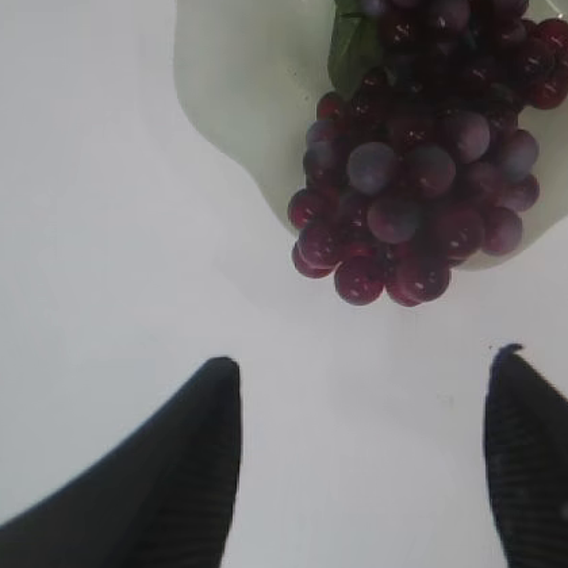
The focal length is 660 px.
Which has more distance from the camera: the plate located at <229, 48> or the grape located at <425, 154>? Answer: plate
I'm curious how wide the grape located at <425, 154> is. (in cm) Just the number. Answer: 1.6
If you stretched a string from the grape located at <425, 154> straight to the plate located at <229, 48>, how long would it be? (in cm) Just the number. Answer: 11.2
